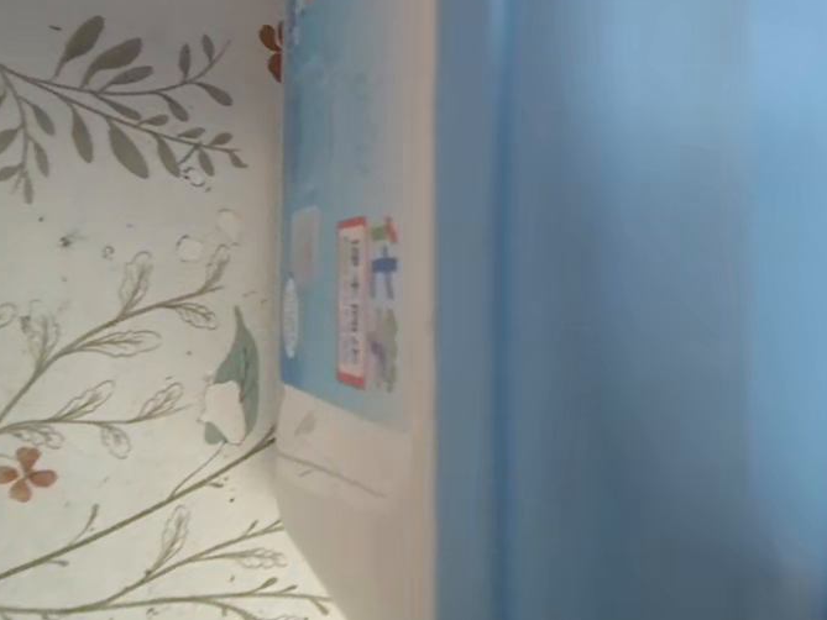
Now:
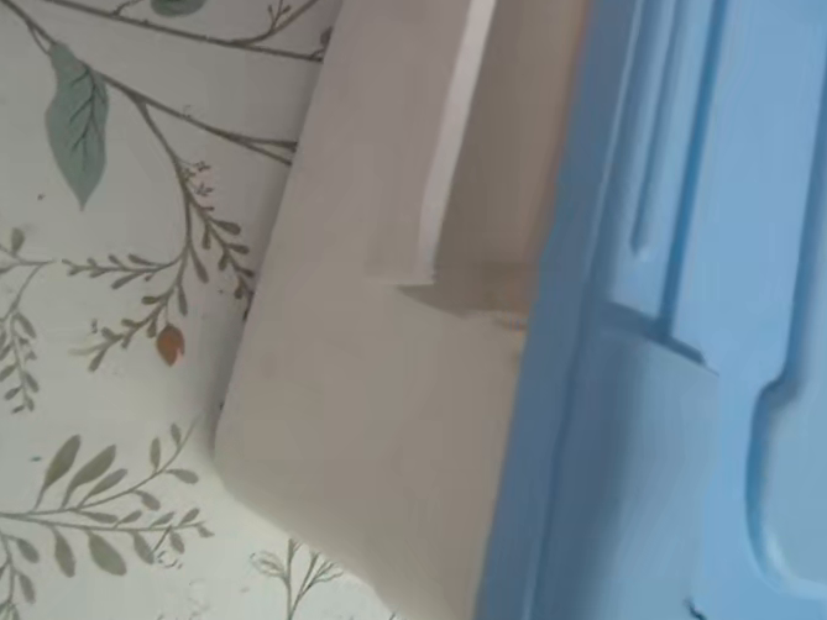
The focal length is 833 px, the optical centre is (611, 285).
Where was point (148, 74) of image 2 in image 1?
out of view
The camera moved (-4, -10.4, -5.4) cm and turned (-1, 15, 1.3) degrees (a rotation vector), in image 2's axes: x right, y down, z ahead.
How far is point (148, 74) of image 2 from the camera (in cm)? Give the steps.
Match in image 1: out of view, so can't triangulate
Depth ~ 24.2 cm
